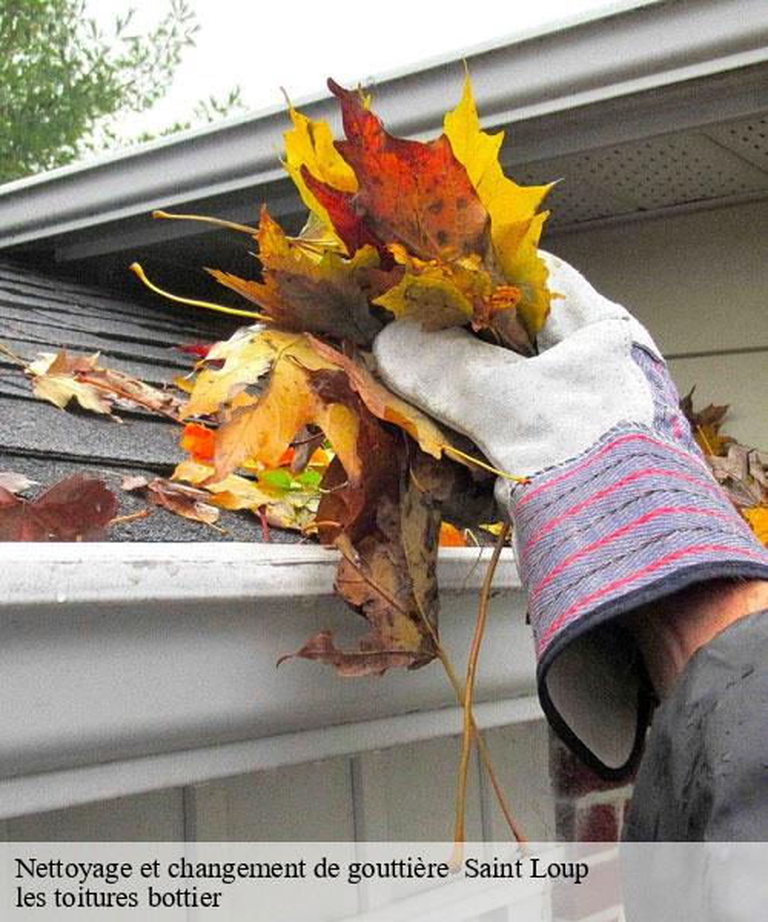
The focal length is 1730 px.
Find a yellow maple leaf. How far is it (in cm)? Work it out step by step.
Location: (503, 209)
Edge pixels: (466, 77), (546, 317)
Size in the image = sqrt((546 - 466)^2 + (317 - 77)^2) = 253 px
Physical size: about 12.0 cm
Depth = focal length * physical size / size in the image = 1730 * 12.0 / 253 = 82.1 cm
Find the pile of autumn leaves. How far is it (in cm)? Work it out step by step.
Location: (324, 344)
Edge pixels: (315, 658), (467, 82)
Size in the image = sqrt((467 - 315)^2 + (658 - 82)^2) = 596 px
Physical size: about 28.3 cm
Depth = focal length * physical size / size in the image = 1730 * 28.3 / 596 = 82.1 cm
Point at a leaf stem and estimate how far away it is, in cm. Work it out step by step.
Location: (469, 706)
Edge pixels: (456, 859), (506, 524)
Size in the image = sqrt((506 - 456)^2 + (859 - 524)^2) = 339 px
Physical size: about 15.7 cm
Depth = focal length * physical size / size in the image = 1730 * 15.7 / 339 = 80.1 cm
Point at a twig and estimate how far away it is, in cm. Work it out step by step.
Location: (460, 698)
Edge pixels: (337, 544), (524, 839)
Size in the image = sqrt((524 - 337)^2 + (839 - 544)^2) = 349 px
Physical size: about 16.1 cm
Depth = focal length * physical size / size in the image = 1730 * 16.1 / 349 = 79.8 cm
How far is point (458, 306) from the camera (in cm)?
82.0
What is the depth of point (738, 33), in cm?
123.7
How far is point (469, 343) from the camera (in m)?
0.830
